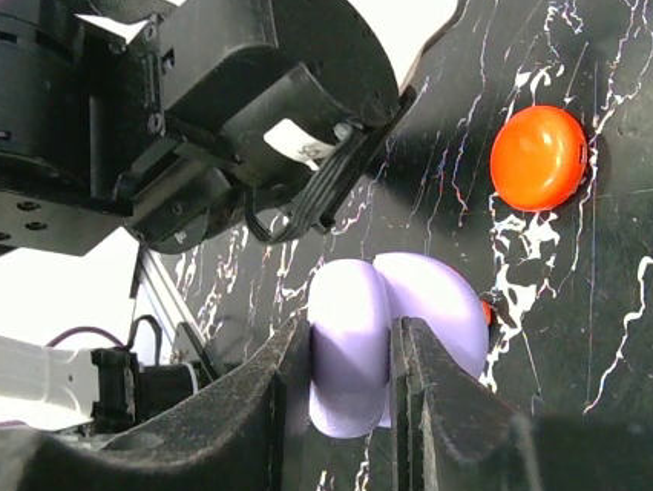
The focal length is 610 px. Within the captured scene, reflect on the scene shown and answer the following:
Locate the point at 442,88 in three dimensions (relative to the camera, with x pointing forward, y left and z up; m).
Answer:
(0.357, -0.069, 0.094)

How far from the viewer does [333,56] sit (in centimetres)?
19.3

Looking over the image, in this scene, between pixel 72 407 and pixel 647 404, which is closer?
pixel 647 404

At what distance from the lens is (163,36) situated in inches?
8.21

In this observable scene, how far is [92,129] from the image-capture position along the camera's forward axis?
212 millimetres

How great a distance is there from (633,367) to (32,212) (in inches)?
9.15

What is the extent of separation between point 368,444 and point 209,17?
29.2 centimetres

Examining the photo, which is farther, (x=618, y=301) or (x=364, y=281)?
(x=618, y=301)

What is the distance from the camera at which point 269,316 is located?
533 millimetres

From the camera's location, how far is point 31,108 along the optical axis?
191mm

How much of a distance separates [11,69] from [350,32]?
0.105m

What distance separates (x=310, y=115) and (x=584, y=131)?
0.144m

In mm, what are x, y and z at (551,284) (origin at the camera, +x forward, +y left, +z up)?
(277, -107, -18)

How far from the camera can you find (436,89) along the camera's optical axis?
361mm

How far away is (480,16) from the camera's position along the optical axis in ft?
1.096

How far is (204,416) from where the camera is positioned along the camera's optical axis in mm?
84

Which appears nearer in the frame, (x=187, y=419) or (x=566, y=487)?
(x=566, y=487)
